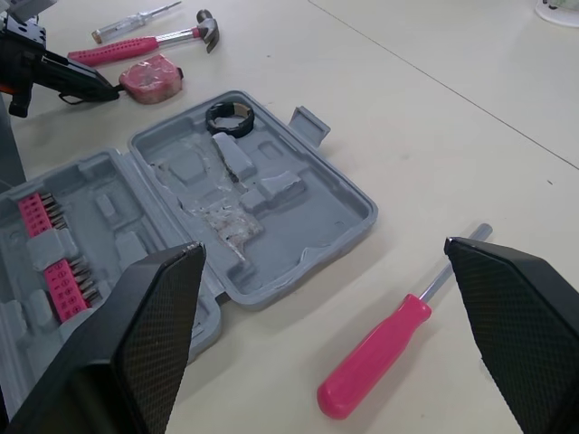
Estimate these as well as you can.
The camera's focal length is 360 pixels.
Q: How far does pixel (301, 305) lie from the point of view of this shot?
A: Approx. 23 centimetres
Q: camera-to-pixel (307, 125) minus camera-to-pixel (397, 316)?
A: Approx. 8 centimetres
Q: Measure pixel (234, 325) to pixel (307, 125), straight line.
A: Approx. 17 centimetres
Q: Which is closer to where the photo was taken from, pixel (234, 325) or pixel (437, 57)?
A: Pixel (234, 325)
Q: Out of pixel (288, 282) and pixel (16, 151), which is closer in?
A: Pixel (288, 282)
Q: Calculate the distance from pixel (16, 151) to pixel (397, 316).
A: Approx. 37 centimetres
